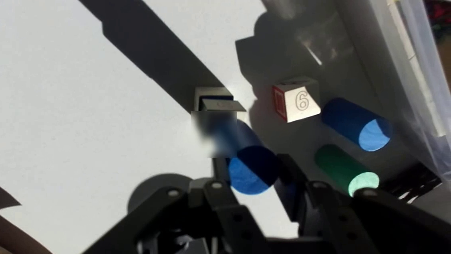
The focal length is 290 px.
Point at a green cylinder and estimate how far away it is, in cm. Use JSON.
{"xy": [348, 173], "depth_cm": 26.1}
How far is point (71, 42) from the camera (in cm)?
23.7
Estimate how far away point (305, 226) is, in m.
0.124
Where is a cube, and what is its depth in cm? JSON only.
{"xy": [295, 91], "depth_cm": 24.6}
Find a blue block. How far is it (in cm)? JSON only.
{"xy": [359, 124], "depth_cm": 23.9}
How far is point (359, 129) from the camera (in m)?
0.237
